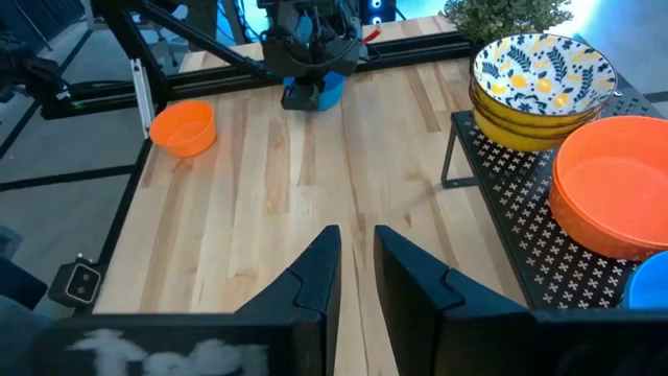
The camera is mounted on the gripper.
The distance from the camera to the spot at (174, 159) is 24 inches.
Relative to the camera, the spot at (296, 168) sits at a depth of 22 inches.
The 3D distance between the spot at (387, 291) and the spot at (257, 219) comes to 18 inches.
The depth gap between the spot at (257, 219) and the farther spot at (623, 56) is 56 inches.
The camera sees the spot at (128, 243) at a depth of 20 inches.
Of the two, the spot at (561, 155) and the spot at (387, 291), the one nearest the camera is the spot at (387, 291).
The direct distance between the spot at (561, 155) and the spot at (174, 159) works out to 23 inches.
